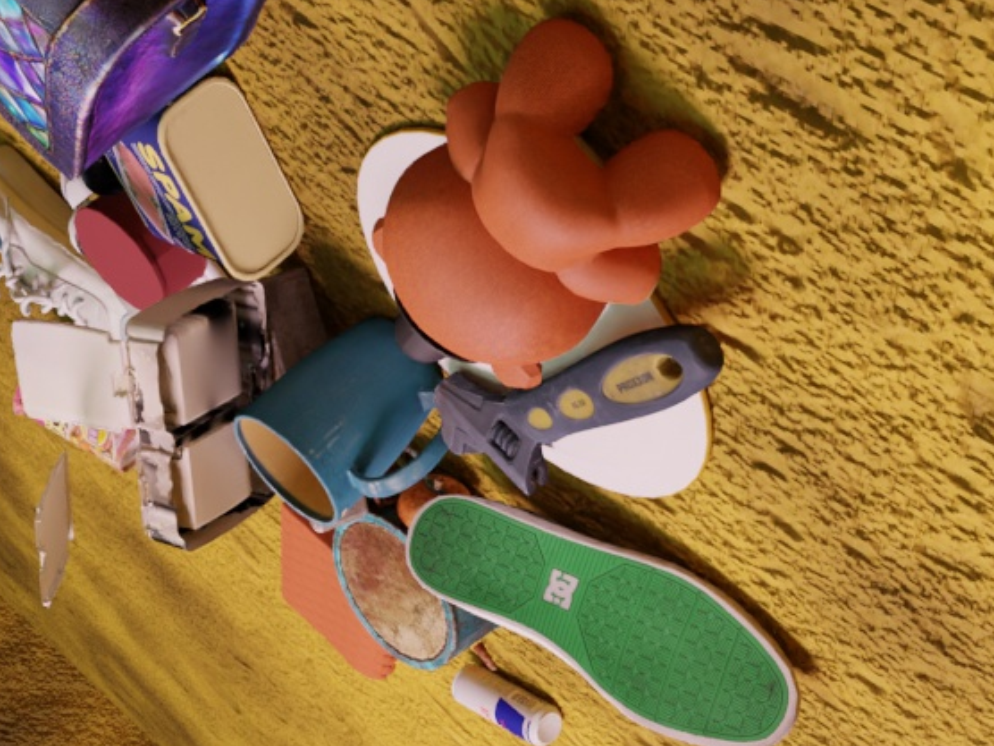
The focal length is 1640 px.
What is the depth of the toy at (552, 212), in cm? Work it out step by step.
Opposite edges: (444, 352), (678, 129)
Real size ≈ 13.2 cm
Size in the image = √((678 − 444)² + (352 − 129)²) = 323 px
Depth = focal length × real size ÷ size in the image = 1640 × 13.2 ÷ 323 = 67.0 cm
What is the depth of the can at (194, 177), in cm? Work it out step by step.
Opposite edges: (164, 109), (268, 274)
Real size ≈ 11.1 cm
Size in the image = √((268 − 164)² + (274 − 109)²) = 195 px
Depth = focal length × real size ÷ size in the image = 1640 × 11.1 ÷ 195 = 93.4 cm
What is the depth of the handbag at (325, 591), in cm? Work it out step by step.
Opposite edges: (285, 508), (377, 680)
Real size ≈ 14.7 cm
Size in the image = √((377 − 285)² + (680 − 508)²) = 195 px
Depth = focal length × real size ÷ size in the image = 1640 × 14.7 ÷ 195 = 123.6 cm
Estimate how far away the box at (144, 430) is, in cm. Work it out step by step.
Opposite edges: (46, 320), (46, 606)
Real size ≈ 16.3 cm
Size in the image = 606 − 320 = 286 px
Depth = focal length × real size ÷ size in the image = 1640 × 16.3 ÷ 286 = 93.5 cm
